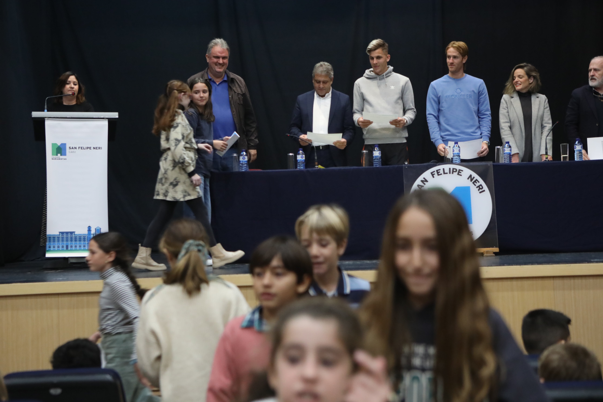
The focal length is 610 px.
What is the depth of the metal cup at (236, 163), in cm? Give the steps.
Edge pixels: (235, 153), (236, 171)
True size parallel to the image plane ≈ 15.9 cm
Size in pixels = √((236 − 235)² + (171 − 153)²) = 18 px
Depth = focal length × true size ÷ size in pixels = 610 × 15.9 ÷ 18 = 538.8 cm
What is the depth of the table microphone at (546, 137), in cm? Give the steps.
Edge pixels: (556, 121), (545, 161)
True size parallel to the image plane ≈ 39.1 cm
Size in pixels = √((556 − 545)² + (161 − 121)²) = 41 px
Depth = focal length × true size ÷ size in pixels = 610 × 39.1 ÷ 41 = 581.7 cm
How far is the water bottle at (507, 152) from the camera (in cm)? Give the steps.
Edge pixels: (507, 141), (507, 163)
True size parallel to the image plane ≈ 19.4 cm
Size in pixels = 163 − 141 = 22 px
Depth = focal length × true size ÷ size in pixels = 610 × 19.4 ÷ 22 = 537.9 cm
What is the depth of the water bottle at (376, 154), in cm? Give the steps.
Edge pixels: (376, 144), (377, 166)
True size parallel to the image plane ≈ 20.0 cm
Size in pixels = √((377 − 376)² + (166 − 144)²) = 22 px
Depth = focal length × true size ÷ size in pixels = 610 × 20.0 ÷ 22 = 554.5 cm
